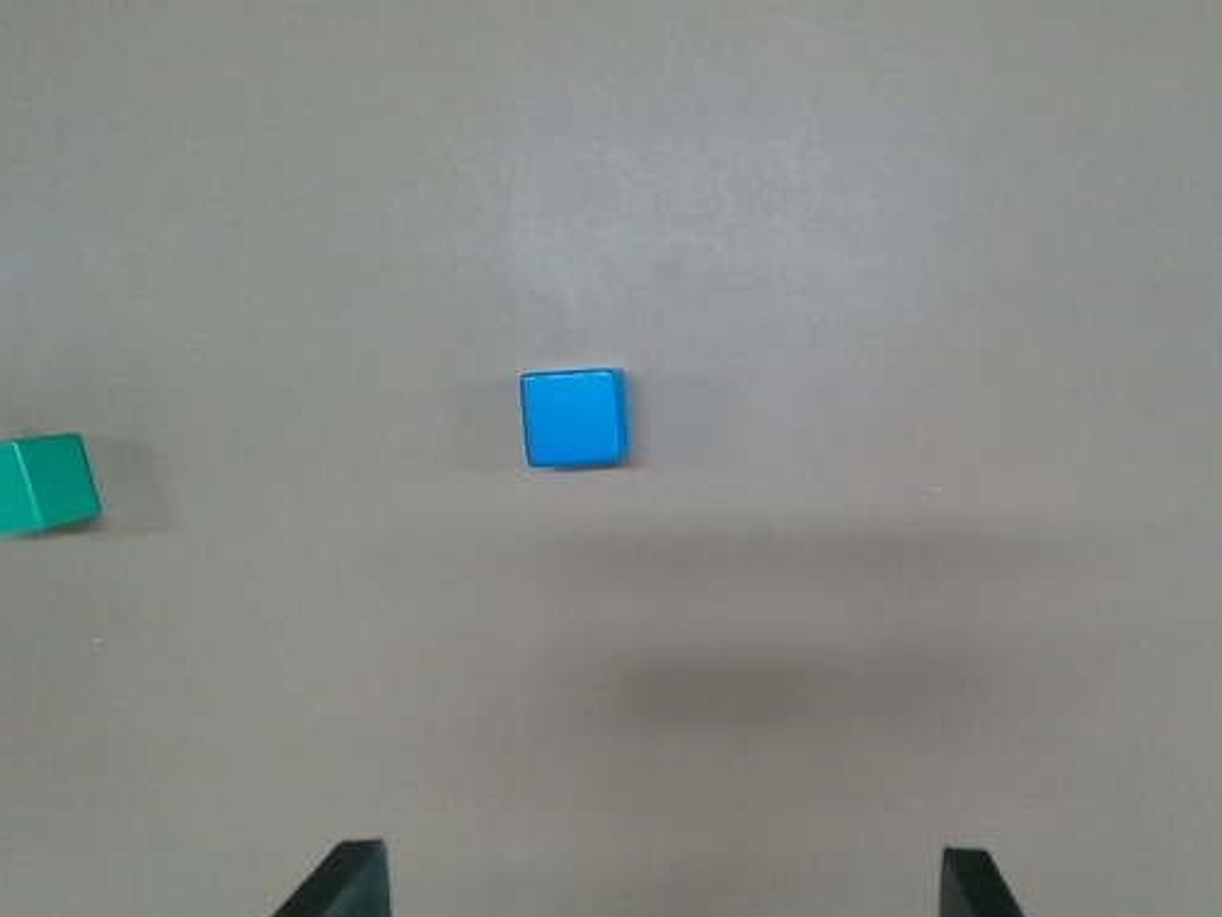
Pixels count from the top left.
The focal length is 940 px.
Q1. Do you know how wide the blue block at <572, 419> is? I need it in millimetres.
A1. around 57 millimetres

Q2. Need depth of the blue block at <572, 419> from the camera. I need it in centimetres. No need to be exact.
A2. around 50 centimetres

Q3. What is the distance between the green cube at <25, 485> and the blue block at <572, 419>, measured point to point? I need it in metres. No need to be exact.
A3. around 0.30 metres

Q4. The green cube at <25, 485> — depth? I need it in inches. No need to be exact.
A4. around 20 inches

